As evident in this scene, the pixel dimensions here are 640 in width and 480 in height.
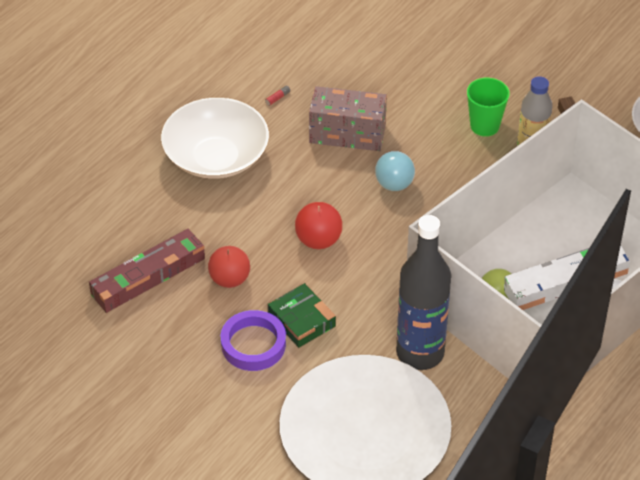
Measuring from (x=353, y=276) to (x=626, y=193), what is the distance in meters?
0.65

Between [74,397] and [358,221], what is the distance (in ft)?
1.86

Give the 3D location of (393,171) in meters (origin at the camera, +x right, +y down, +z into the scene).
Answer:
(0.122, -0.114, 2.946)

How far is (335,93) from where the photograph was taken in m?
3.04

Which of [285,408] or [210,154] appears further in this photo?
[210,154]

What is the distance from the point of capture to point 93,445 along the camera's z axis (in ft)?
8.72

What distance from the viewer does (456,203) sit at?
277.9cm

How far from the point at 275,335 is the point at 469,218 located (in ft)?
1.19

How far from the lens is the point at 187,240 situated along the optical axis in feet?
9.44

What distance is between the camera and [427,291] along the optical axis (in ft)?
8.55

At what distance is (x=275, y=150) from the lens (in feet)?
10.03

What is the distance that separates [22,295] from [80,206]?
20.6 centimetres

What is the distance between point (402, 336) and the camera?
271.1cm

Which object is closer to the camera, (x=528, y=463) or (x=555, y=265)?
(x=528, y=463)

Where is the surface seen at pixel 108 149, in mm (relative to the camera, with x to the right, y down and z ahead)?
(-364, -156, 3059)

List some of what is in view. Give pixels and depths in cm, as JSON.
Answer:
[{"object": "box", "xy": [347, 118], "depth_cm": 300.7}, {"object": "plate", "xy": [365, 421], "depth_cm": 268.2}]

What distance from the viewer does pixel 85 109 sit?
10.245 feet

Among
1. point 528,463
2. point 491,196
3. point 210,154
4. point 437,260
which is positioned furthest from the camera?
point 210,154
